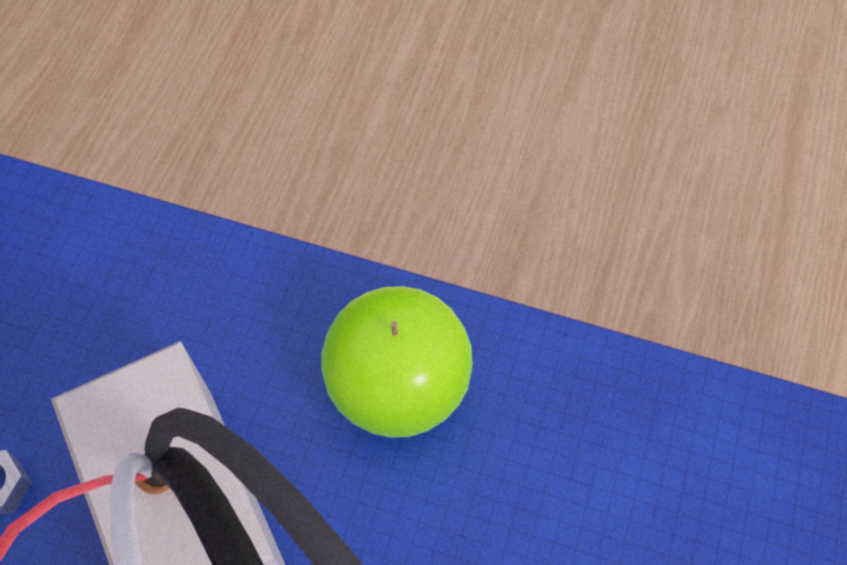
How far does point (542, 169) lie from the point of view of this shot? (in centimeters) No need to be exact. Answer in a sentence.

Point (542, 169) sits 137 centimetres from the camera.

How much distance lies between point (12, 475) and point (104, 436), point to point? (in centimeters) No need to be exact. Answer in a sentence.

The segment joining point (12, 475) and point (104, 436) has a length of 8 centimetres.

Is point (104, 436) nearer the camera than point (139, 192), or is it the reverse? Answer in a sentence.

In the depth comparison of point (104, 436) and point (139, 192), the closer one is point (104, 436).

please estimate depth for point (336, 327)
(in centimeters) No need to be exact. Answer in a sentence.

The distance between the camera and point (336, 327) comes out to 42 centimetres.

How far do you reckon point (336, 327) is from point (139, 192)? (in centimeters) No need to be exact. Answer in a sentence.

Point (336, 327) and point (139, 192) sit about 102 centimetres from each other.

